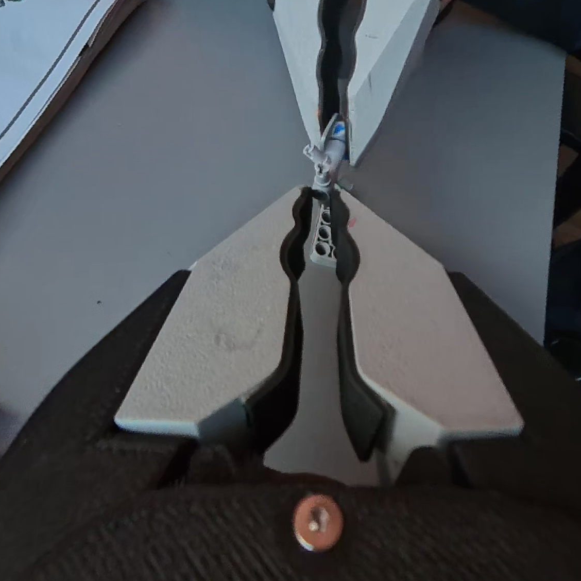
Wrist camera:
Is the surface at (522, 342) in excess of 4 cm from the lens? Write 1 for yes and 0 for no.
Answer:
1
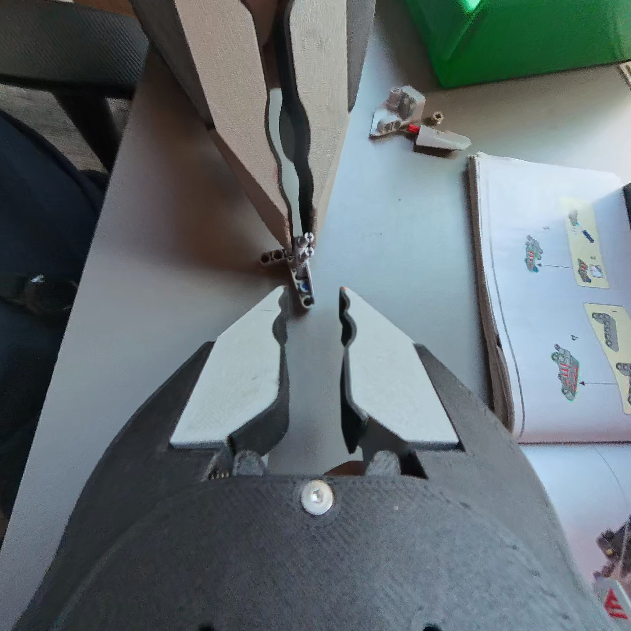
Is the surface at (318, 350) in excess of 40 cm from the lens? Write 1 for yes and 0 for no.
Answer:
0
